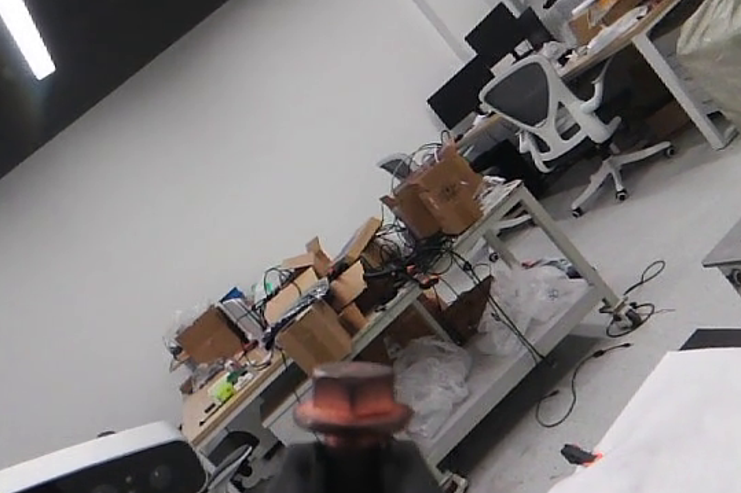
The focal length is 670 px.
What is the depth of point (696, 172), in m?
3.18
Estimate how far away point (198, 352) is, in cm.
335.2
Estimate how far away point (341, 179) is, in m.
4.08
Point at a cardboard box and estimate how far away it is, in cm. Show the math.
Location: (315, 339)
Edge pixels: (295, 360), (339, 321)
Size in pixels = sqrt((339 - 295)**2 + (360 - 321)**2) = 59 px
Actual size ~ 21.9 cm
Distance from the camera = focal length * actual size / size in pixels = 670 * 21.9 / 59 = 248.7 cm
